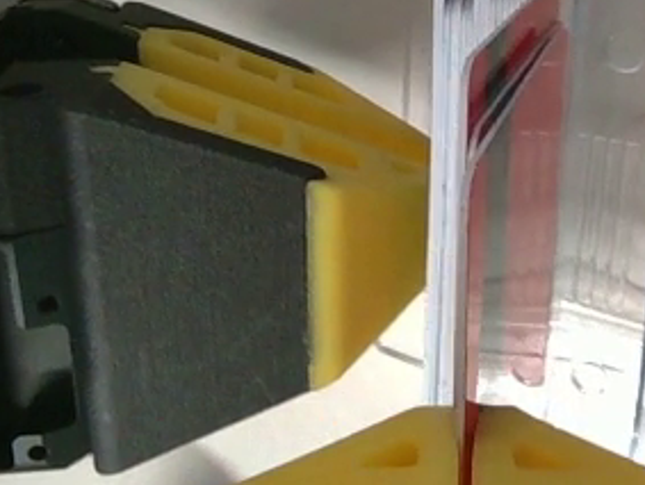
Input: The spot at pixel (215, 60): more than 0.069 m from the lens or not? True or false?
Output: True.
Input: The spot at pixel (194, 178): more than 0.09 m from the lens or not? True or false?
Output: True.
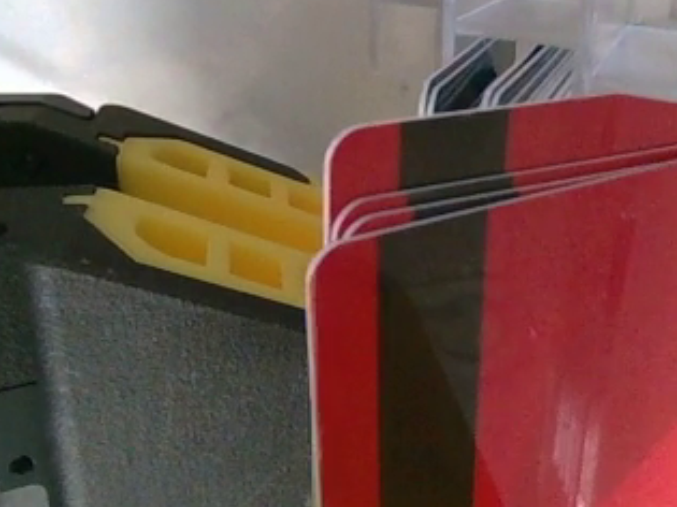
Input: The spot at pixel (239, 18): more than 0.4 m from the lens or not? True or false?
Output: False.
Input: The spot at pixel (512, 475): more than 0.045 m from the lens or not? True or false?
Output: True.
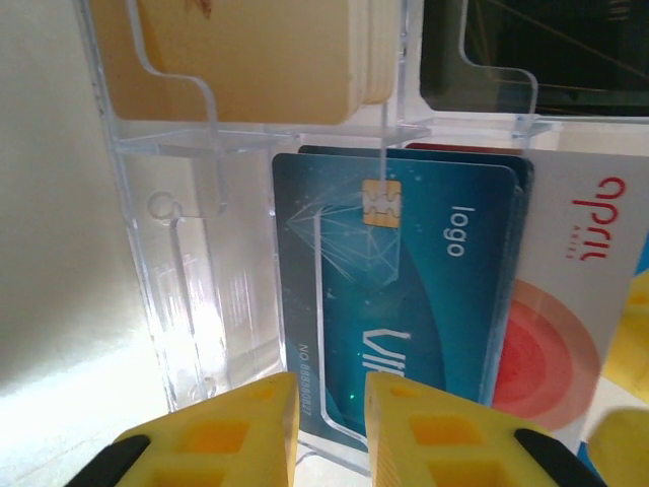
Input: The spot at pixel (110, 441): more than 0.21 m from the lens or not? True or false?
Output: False.
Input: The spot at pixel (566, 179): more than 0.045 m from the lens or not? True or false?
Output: True.
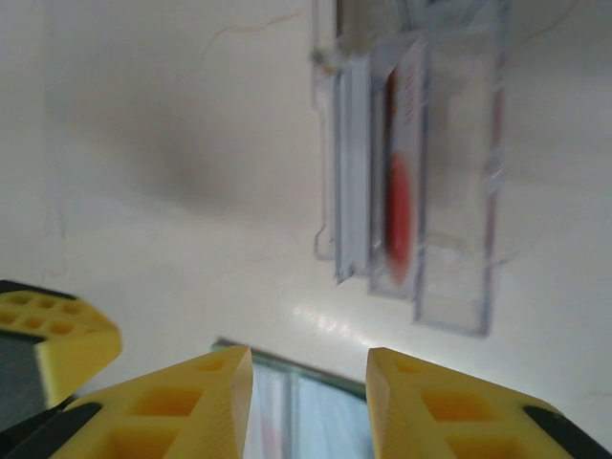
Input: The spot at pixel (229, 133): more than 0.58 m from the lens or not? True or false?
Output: False.
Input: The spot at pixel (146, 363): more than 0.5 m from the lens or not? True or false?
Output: False.
